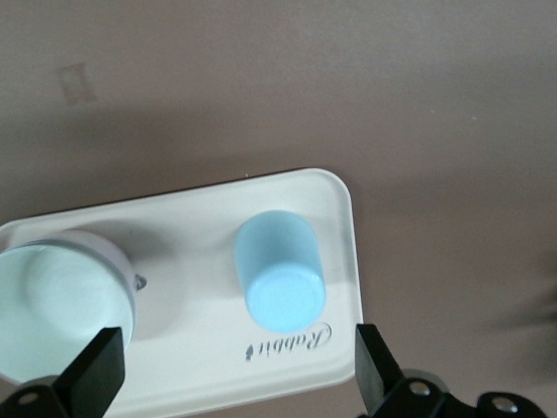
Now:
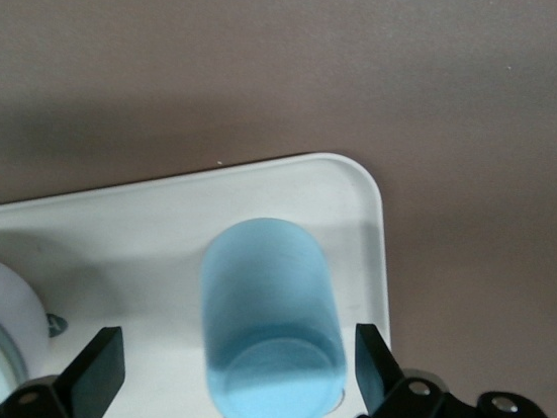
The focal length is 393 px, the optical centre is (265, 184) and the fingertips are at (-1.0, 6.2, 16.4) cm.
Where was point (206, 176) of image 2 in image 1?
[237, 184]
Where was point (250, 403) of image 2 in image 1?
[270, 311]
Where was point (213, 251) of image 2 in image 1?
[243, 232]
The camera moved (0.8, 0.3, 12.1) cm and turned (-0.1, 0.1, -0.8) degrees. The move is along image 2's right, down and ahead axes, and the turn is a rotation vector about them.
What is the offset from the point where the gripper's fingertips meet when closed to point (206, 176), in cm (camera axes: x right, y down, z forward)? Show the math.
Match in image 1: (237, 184)
Lens distortion: small
Without the rotation = (237, 184) rotated by (0.1, -0.1, 0.8) degrees = (236, 183)
Disparity in x = 236 - 206 = 30 px
Pixels from centre = 236 - 265 = -29 px
Depth = (focal length · move right - pixels from centre · move ahead) / disparity = (393 · 0.8 - (-29) · 12.1) / 30 = (314.4 - (-350.9)) / 30 = 665.3 / 30 = 22.2 cm
Right of the camera = (x - centre x) · depth / focal length = (206 - 265) · 22.2 / 393 = -3.3 cm
Down from the camera = (y - centre y) · depth / focal length = (176 - 184) · 22.2 / 393 = -0.5 cm
From the fingertips = (right, down, depth) - fingertips = (-3.3, -0.5, 22.2) - (-1.0, 6.2, 16.4) = (-2.3, -6.7, 5.8) cm
Between the fingers? no
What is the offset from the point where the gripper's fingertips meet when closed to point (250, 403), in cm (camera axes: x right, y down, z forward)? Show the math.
Match in image 1: (270, 311)
Lens distortion: small
Without the rotation = (270, 311) rotated by (0.1, -0.1, 0.8) degrees = (268, 310)
Disparity in y = 310 - 403 = -93 px
Pixels from centre = 310 - 184 = 126 px
Depth = (focal length · move down - pixels from centre · move ahead) / disparity = (393 · 0.3 - 126 · 12.1) / (-93) = (117.9 - 1524.6) / (-93) = -1406.7 / (-93) = 15.1 cm
Right of the camera = (x - centre x) · depth / focal length = (250 - 265) · 15.1 / 393 = -0.6 cm
Down from the camera = (y - centre y) · depth / focal length = (403 - 184) · 15.1 / 393 = 8.4 cm
From the fingertips = (right, down, depth) - fingertips = (-0.6, 8.4, 15.1) - (-1.0, 6.2, 16.4) = (0.4, 2.2, -1.3) cm
Between the fingers? no
